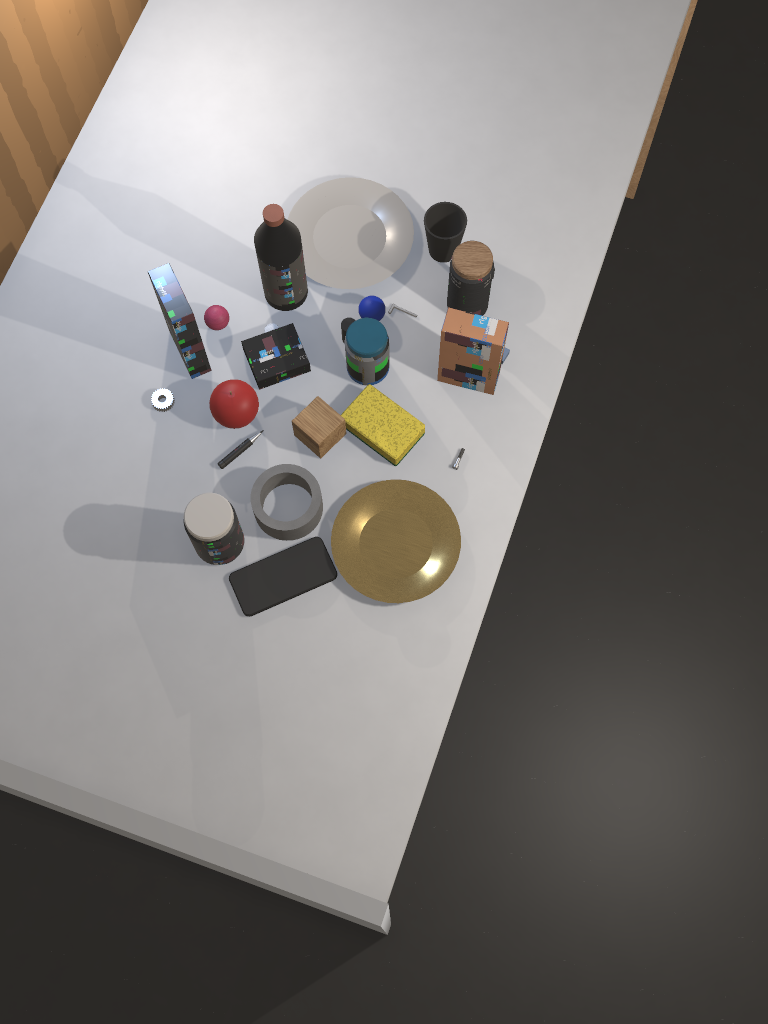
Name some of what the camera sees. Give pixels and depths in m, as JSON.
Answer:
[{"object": "plate", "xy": [352, 232], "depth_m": 1.976}]

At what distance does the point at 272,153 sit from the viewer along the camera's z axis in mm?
2032

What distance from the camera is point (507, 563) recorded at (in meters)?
2.535

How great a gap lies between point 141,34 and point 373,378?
78.6 cm

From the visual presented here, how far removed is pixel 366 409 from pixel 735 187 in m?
1.434

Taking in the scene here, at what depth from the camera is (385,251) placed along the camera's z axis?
1961 millimetres

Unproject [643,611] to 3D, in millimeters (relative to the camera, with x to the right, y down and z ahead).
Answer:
(532, 204, 2499)

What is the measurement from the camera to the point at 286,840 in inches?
65.47

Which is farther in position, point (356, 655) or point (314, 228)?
point (314, 228)

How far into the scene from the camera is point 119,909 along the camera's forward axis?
231.3 cm

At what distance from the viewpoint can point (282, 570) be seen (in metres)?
1.782

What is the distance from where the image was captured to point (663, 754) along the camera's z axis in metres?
2.402

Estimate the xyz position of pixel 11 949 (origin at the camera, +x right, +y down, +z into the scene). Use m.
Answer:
(-0.699, 0.821, 2.290)

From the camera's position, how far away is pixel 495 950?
2.283 metres

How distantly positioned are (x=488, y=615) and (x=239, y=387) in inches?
35.34

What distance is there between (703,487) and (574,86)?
3.009 ft

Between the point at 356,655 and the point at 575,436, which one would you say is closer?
the point at 356,655

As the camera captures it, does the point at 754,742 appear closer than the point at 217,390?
No
